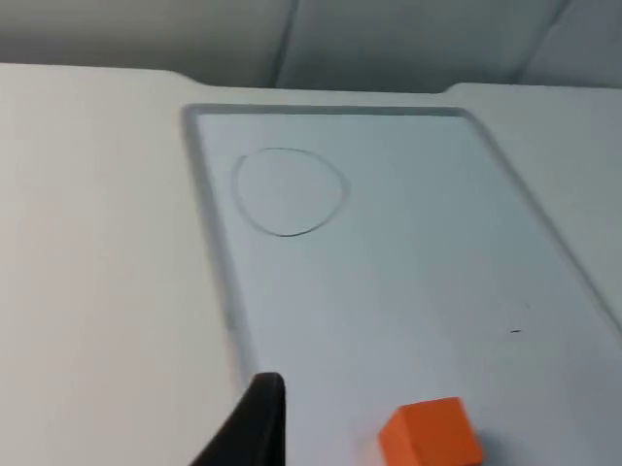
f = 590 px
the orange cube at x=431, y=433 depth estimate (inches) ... 16.3
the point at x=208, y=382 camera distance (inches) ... 18.2
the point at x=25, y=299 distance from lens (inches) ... 18.7
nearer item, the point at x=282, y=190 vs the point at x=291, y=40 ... point at x=282, y=190
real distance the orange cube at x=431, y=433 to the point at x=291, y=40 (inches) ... 22.3
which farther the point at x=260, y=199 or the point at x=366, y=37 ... point at x=366, y=37
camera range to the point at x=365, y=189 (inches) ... 25.7
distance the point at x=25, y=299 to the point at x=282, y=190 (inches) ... 10.3
